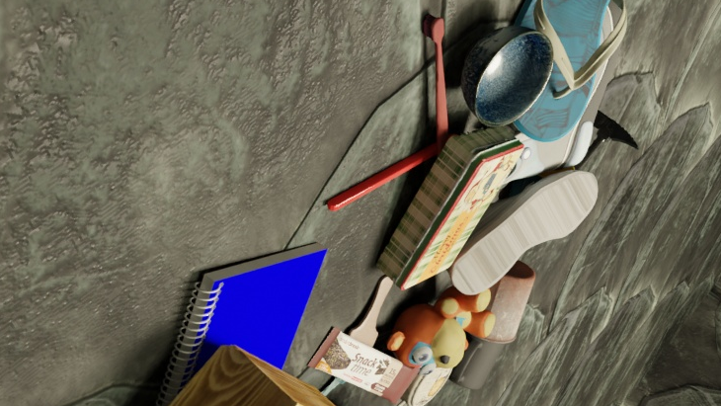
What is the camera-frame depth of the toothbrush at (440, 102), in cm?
94.3
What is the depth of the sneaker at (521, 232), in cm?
119.6
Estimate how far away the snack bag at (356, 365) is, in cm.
110.6
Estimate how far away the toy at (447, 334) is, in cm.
120.4
